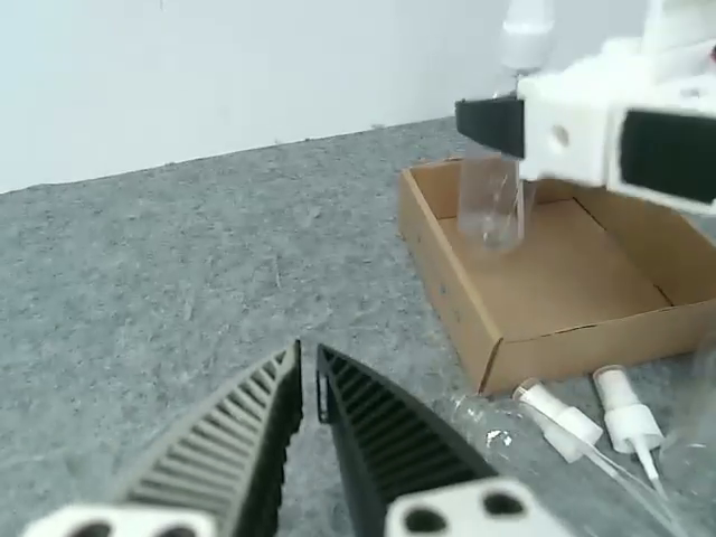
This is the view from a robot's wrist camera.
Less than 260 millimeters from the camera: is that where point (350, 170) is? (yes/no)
no
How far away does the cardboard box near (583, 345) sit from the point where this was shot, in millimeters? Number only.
260
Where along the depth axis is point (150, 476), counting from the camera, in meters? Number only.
0.082
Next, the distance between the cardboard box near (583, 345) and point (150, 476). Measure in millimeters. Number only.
233
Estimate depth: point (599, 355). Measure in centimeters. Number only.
27.0
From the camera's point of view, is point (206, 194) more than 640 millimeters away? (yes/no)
no
